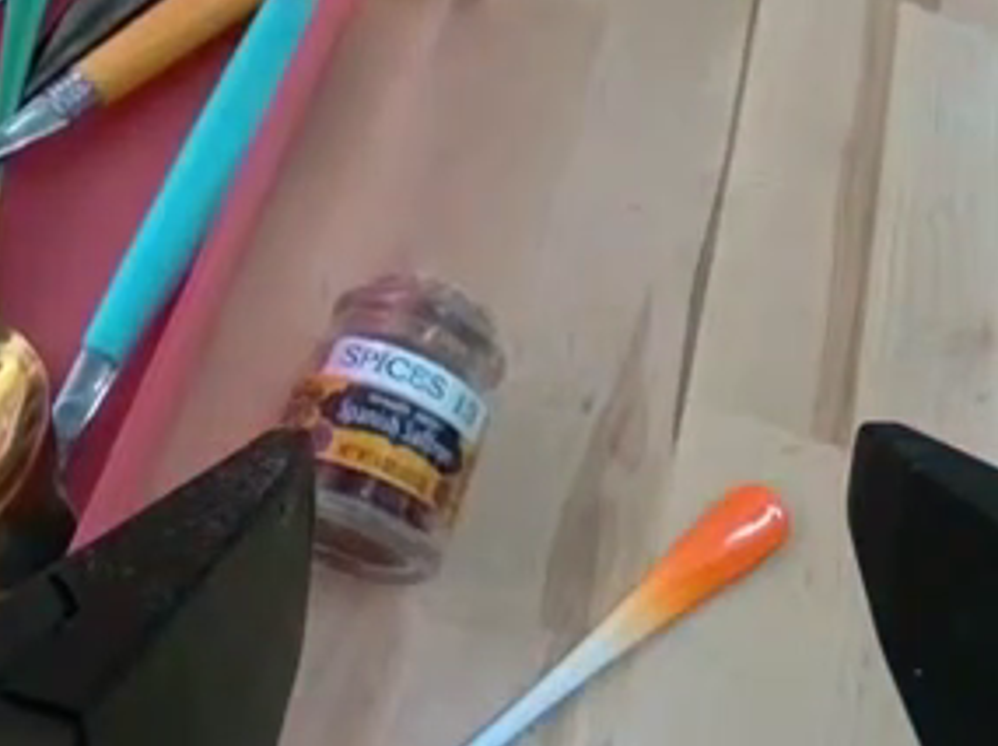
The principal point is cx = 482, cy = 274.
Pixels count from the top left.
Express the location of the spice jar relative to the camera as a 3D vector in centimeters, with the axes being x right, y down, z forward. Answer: (-1.8, 2.5, 22.0)
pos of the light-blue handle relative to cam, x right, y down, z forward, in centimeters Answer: (-6.1, -3.6, 27.2)
